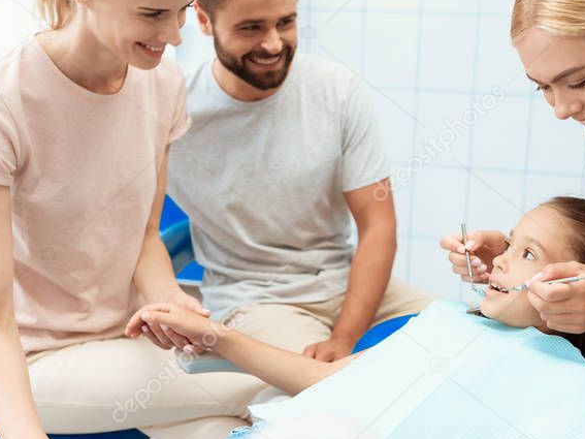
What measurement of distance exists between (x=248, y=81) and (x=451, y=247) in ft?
1.87

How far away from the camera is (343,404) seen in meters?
1.13

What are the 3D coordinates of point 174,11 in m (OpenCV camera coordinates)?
(-0.18, -0.32, 1.28)

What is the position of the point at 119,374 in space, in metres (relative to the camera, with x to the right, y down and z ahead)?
(-0.28, 0.25, 1.36)

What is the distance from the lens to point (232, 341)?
1308mm

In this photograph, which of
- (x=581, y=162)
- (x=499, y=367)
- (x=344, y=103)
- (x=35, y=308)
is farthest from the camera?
(x=581, y=162)

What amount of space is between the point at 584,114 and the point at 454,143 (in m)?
1.71

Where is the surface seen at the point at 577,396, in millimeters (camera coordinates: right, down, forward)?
(377, 234, 1049)

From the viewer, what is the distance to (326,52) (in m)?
2.84

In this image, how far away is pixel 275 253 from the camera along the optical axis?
1.70 m

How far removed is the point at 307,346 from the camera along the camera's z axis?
1499 millimetres

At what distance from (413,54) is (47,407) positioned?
185 centimetres

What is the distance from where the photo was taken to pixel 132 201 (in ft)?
4.84

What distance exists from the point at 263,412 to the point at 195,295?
74 cm

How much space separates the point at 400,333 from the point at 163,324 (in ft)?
1.18

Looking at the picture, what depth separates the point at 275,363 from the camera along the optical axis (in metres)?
1.30

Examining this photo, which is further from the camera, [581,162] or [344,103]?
[581,162]

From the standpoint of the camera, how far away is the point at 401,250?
9.65ft

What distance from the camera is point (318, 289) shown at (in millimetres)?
1693

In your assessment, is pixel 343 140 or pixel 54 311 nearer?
pixel 54 311

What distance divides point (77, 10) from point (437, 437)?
848 millimetres

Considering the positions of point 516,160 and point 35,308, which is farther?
point 516,160

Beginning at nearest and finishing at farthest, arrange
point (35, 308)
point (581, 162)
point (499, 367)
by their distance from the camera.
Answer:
point (499, 367)
point (35, 308)
point (581, 162)
